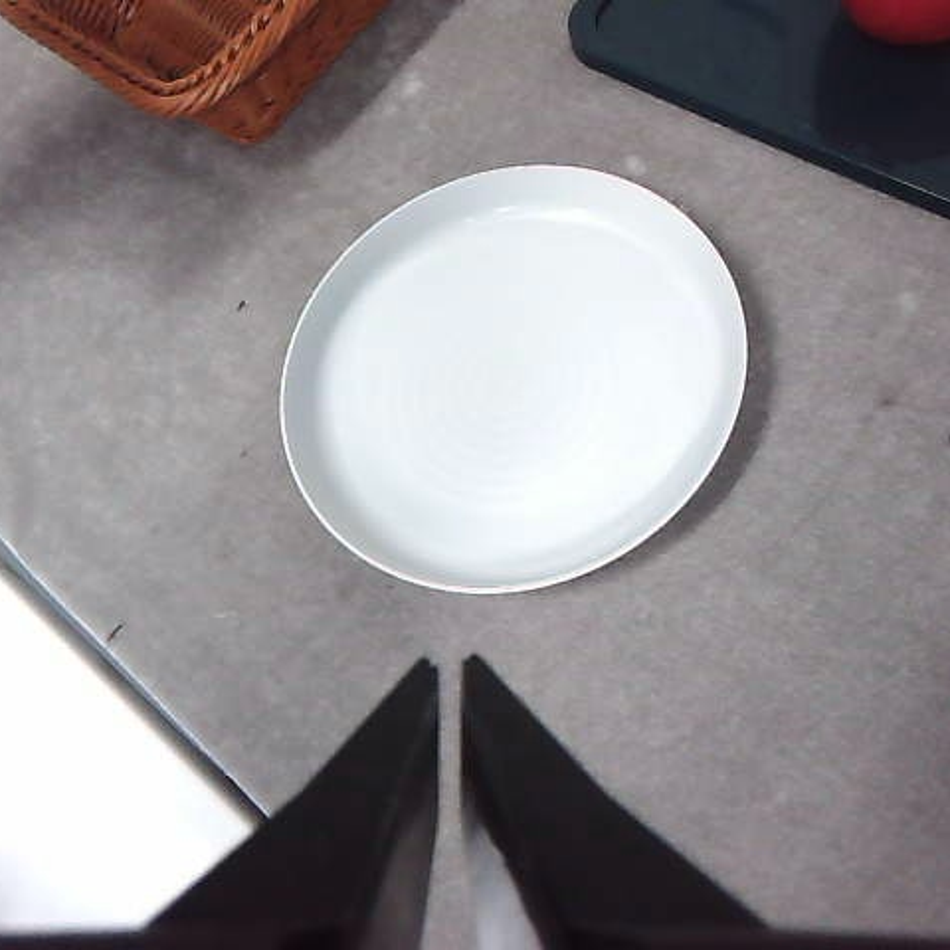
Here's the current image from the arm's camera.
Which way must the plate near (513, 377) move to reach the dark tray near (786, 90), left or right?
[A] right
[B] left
[A]
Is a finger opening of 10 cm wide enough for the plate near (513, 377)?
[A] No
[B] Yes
[A]
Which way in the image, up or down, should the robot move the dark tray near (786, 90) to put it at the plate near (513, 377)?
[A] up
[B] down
[B]
